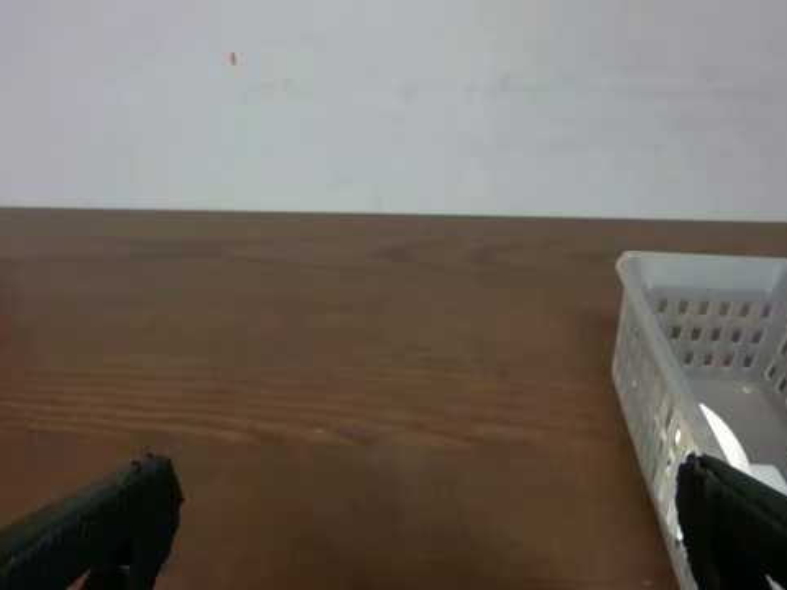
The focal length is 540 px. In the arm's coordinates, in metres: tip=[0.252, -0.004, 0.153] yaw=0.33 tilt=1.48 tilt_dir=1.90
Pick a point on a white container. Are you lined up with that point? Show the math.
White container: pixel (779, 394)
Going straight down, the gripper lands: below the picture
Offset right in the picture ≈ 0.240 m
Offset up in the picture ≈ 0.203 m
Picture right, in the arm's axes = (cos(yaw), sin(yaw)) = (cos(0.33), sin(0.33)) = (0.946, 0.324)
Picture up, in the arm's axes = (-sin(yaw), cos(yaw)) = (-0.324, 0.946)
Move = offset right × picture right + offset up × picture up = 0.240 × (0.946, 0.324) + 0.203 × (-0.324, 0.946) = (0.161, 0.270) m
Goal = tip + move = (0.252, -0.004) + (0.161, 0.270) = (0.413, 0.266) m
Length of the move = √(0.161² + 0.270²) = 0.314 m
Lined up (within 0.02 m)? 0.314 ≥ 0.02, so no
